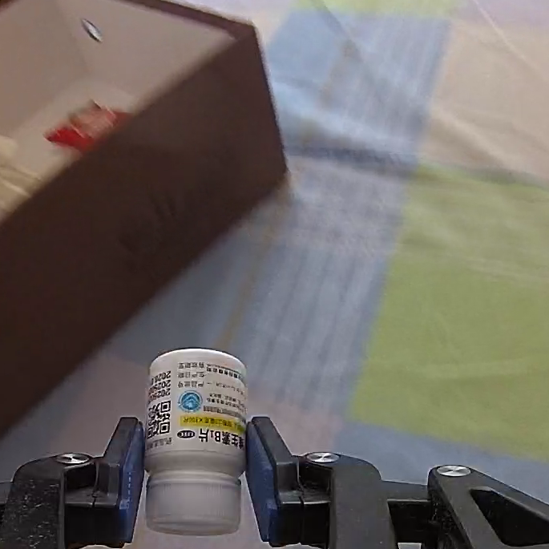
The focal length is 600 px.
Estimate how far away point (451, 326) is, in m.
0.296
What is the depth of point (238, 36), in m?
0.293
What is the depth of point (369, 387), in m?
0.292
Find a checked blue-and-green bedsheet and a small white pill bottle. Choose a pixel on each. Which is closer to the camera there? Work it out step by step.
Checked blue-and-green bedsheet: at (502, 247), depth ~ 31.3 cm
Small white pill bottle: at (194, 440), depth ~ 13.0 cm
Compare the depths: 13.0 < 31.3
Closer: small white pill bottle
